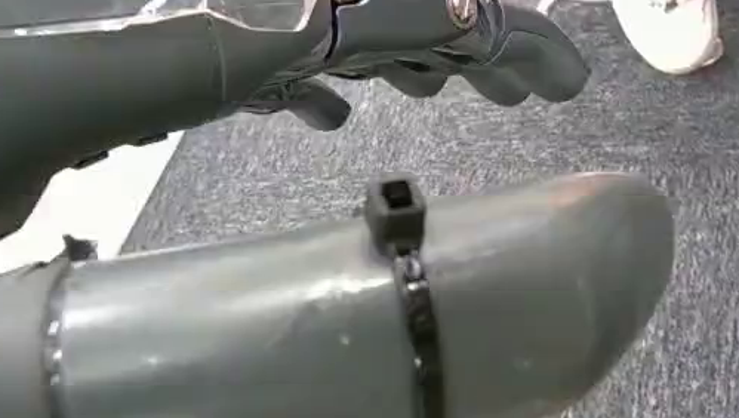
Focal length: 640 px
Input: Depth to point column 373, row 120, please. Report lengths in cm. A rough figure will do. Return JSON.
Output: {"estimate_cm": 89}
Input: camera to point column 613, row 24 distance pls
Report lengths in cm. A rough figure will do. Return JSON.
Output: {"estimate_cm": 74}
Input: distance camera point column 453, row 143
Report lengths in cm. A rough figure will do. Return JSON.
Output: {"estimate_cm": 78}
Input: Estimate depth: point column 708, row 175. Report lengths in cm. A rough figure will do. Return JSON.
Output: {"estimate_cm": 59}
